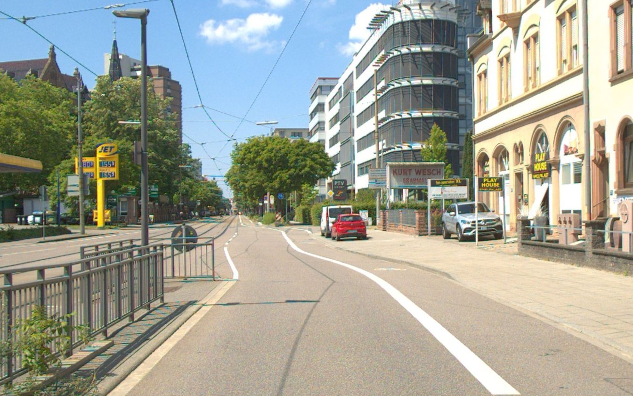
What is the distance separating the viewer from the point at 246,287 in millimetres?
15393

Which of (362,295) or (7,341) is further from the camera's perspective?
(362,295)

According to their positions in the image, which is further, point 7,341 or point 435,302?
point 435,302

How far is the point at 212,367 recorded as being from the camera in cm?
737

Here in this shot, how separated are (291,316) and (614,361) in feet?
15.6

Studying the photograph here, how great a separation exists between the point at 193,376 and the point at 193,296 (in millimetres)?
6975

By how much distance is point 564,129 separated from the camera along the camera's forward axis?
27.9 meters

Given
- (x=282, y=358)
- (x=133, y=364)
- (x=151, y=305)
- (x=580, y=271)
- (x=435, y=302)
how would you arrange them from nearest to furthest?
(x=133, y=364) < (x=282, y=358) < (x=151, y=305) < (x=435, y=302) < (x=580, y=271)

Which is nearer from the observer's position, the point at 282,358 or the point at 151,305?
the point at 282,358

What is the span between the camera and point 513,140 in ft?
110

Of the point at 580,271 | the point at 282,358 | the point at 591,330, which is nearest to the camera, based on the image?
the point at 282,358

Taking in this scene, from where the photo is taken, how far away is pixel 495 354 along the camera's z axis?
8.16m

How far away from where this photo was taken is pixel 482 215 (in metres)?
32.3

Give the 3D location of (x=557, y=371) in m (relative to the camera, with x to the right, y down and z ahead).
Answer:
(2.35, 1.60, 7.33)

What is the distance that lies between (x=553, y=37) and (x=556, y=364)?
75.4 ft

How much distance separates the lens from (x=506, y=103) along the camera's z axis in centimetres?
3419

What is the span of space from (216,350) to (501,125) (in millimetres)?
28448

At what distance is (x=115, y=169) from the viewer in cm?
7541

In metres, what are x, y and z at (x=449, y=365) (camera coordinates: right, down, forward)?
(1.34, 1.60, 7.58)

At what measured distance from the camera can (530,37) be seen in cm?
3106

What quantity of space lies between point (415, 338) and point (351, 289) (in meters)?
6.04

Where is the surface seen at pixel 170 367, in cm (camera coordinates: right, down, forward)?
(-141, 157, 741)

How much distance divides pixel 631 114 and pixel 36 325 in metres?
19.4
